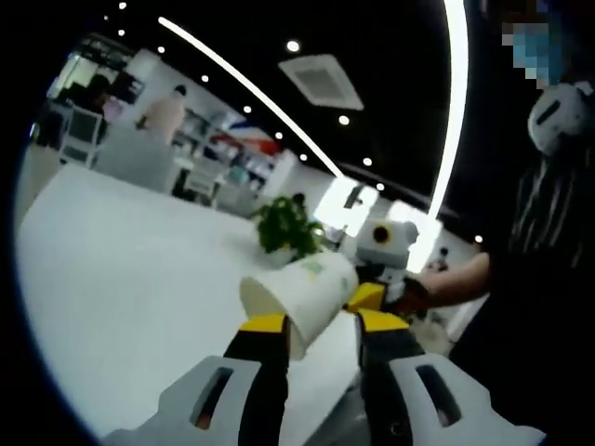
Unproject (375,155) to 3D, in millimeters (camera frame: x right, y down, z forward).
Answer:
(1293, -1676, 4195)

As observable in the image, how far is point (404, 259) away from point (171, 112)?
8.870 feet

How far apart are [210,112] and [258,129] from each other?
1.680 m

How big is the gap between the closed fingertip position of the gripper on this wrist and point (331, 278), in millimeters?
26

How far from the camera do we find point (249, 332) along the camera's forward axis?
3.33 inches

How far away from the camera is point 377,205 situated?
5754mm

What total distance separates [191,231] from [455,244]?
229.04 inches

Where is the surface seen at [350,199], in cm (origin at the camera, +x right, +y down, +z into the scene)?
(40.0, -37.6, 248.8)

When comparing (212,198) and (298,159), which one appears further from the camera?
(298,159)

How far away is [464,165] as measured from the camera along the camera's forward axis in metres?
2.565

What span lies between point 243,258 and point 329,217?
5.229 m

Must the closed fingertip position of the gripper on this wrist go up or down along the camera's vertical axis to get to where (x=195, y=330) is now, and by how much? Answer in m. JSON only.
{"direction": "down", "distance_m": 0.154}

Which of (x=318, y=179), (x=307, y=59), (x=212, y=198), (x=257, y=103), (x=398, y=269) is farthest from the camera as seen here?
(x=318, y=179)

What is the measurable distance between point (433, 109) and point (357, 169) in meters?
3.336

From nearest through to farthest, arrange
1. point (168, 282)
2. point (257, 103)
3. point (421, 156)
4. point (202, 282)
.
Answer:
point (168, 282) < point (202, 282) < point (421, 156) < point (257, 103)

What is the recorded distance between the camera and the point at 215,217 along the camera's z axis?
105.9 cm

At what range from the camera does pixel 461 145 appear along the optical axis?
7.219 ft

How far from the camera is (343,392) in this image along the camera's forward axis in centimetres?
33.3

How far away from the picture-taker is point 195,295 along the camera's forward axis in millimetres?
399

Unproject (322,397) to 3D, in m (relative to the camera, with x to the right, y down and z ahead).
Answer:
(0.007, 0.347, 0.299)

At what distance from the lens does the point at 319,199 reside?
6175mm

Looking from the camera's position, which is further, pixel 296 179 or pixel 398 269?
pixel 296 179

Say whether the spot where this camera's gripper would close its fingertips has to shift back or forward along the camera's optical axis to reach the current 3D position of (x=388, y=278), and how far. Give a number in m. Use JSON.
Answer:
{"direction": "forward", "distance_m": 0.107}

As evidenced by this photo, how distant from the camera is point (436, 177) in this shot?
137.38 inches

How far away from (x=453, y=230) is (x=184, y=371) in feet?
19.724

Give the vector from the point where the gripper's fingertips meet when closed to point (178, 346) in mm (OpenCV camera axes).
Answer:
(-247, 159, 117)

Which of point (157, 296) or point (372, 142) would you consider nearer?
point (157, 296)
